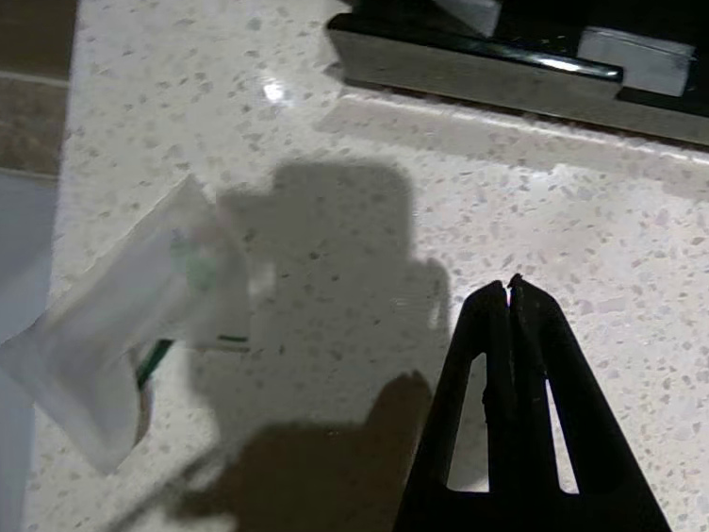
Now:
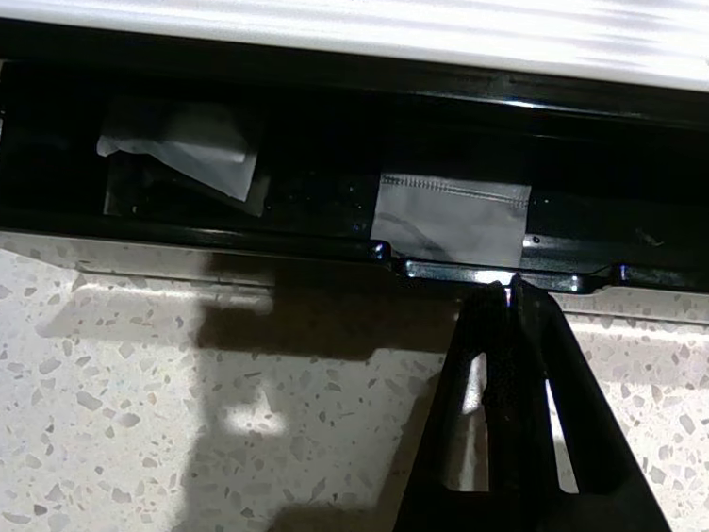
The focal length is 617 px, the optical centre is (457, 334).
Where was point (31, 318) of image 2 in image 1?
[308, 116]
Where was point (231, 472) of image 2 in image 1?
[447, 242]
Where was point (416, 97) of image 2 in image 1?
out of view
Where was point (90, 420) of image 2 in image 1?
[348, 195]
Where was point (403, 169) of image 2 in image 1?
[603, 23]
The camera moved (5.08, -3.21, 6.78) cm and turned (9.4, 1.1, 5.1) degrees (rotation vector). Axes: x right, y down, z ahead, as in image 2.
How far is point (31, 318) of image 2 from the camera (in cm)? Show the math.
Match in image 1: (308, 116)
Lens distortion: small
Without the rotation = (308, 116) rotated by (-9.4, -1.1, -5.1) degrees = (288, 238)
Parallax in x = 288 - 31 = 257 px
Pixels from centre = 288 - 457 = -169 px
Depth = (focal length · move right - pixels from centre · move ahead) / parallax = (617 · 5.08 - (-169) · 6.78) / 257 = (3134.36 - (-1145.82)) / 257 = 4280.18 / 257 = 16.7 cm
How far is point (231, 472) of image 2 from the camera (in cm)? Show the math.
Match in image 1: (447, 242)
Lens distortion: small
Without the rotation = (447, 242) rotated by (-9.4, -1.1, -5.1) degrees = (432, 346)
Parallax in x = 432 - 231 = 201 px
Pixels from centre = 432 - 457 = -25 px
Depth = (focal length · move right - pixels from centre · move ahead) / parallax = (617 · 5.08 - (-25) · 6.78) / 201 = (3134.36 - (-169.5)) / 201 = 3303.86 / 201 = 16.4 cm
